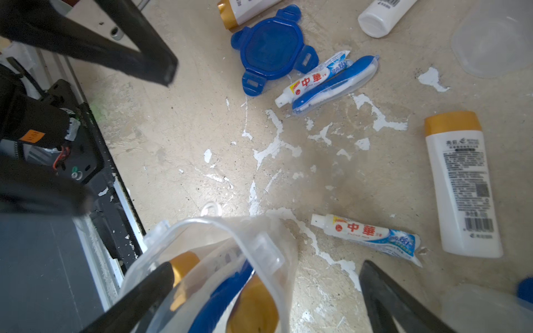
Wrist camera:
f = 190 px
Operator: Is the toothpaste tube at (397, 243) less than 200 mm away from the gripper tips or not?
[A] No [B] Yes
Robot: B
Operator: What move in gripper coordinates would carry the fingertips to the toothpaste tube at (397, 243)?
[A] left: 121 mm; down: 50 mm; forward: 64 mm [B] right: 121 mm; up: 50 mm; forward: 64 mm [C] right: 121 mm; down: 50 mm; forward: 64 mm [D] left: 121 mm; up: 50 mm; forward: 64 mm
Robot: C
